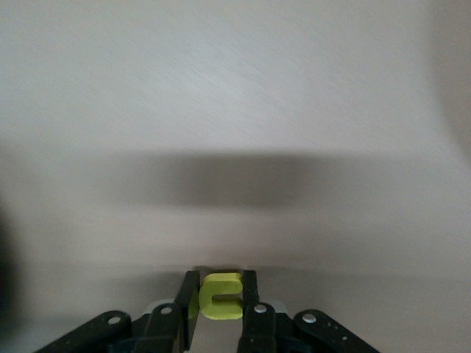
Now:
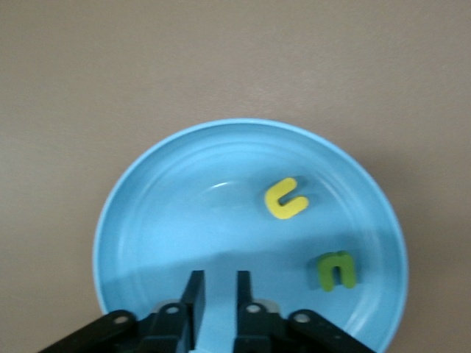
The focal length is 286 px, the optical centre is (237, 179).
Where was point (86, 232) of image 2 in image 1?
out of view
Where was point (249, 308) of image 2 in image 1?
on the gripper
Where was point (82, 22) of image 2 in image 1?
out of view
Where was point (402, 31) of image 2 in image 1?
[72, 45]
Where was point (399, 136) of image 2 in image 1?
[56, 166]
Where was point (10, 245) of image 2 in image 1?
out of view
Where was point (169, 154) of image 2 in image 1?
out of view
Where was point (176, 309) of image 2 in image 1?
on the gripper
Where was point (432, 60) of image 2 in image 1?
[101, 89]
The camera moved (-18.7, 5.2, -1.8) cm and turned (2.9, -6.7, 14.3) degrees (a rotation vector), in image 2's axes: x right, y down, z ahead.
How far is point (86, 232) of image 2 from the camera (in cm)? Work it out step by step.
Same point in image 1: out of view, so can't triangulate
Estimated depth: about 21.6 cm
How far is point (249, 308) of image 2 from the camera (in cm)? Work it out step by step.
Same point in image 1: it moves with the camera, so can't triangulate
Estimated depth: about 11.7 cm
